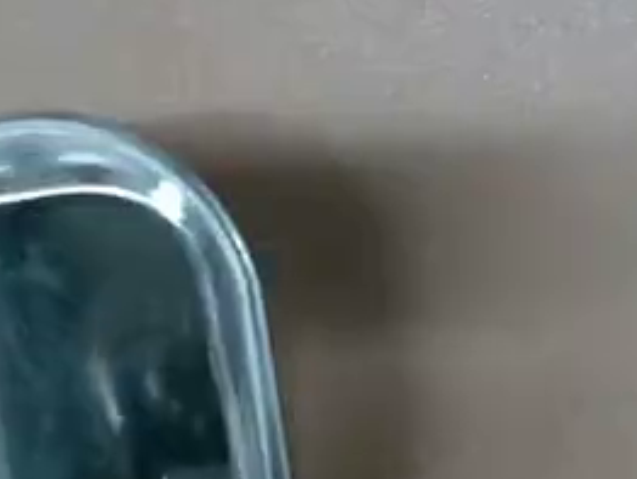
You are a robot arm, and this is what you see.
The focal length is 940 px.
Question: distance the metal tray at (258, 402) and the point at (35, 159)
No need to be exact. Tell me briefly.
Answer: Straight line: 5cm.

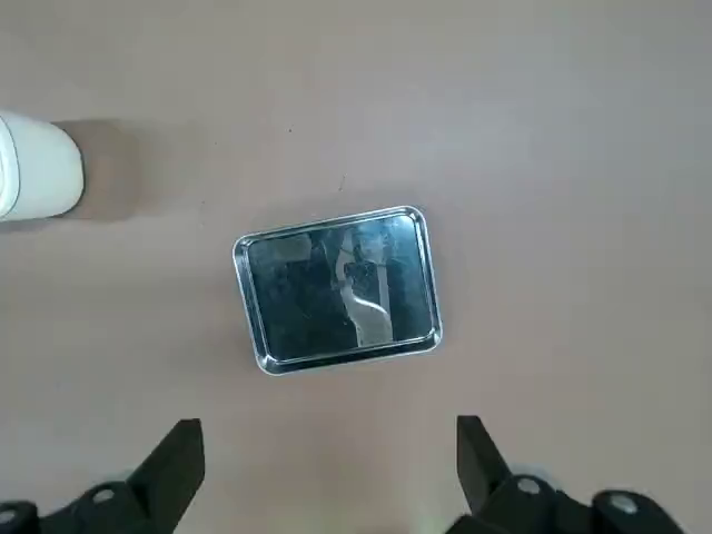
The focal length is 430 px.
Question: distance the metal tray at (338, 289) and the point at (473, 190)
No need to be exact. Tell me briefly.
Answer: Straight line: 23cm.

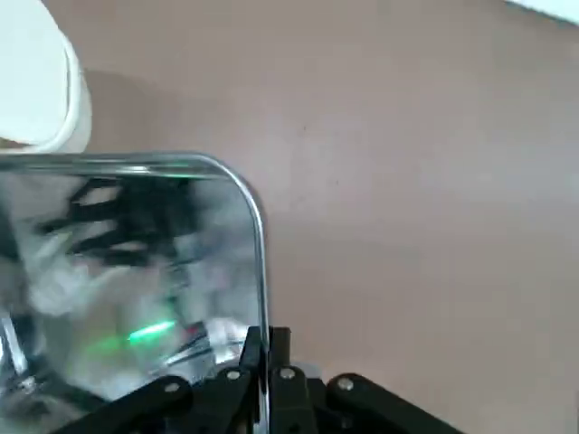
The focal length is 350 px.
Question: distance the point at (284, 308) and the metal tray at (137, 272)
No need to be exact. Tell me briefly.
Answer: Straight line: 39cm.

